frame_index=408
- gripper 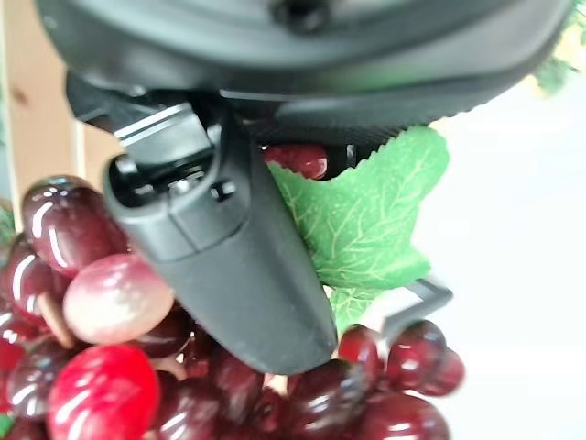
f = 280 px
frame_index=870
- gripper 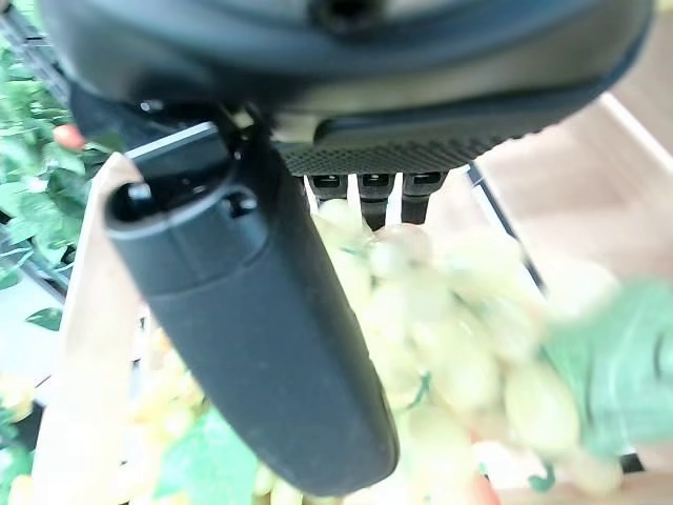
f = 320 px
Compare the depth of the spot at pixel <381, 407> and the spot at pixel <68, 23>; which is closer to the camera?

spot at pixel <68, 23>

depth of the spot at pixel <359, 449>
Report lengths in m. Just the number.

0.076

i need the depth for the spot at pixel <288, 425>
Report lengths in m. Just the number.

0.070

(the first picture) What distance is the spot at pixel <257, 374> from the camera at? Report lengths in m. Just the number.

0.085

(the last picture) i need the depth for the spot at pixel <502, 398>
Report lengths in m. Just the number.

0.115

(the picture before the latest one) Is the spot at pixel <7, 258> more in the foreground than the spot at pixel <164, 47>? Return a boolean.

False

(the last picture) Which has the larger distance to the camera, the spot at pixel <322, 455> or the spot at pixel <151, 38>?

spot at pixel <322, 455>

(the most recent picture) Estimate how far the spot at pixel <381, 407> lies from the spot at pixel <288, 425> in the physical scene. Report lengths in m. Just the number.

0.024

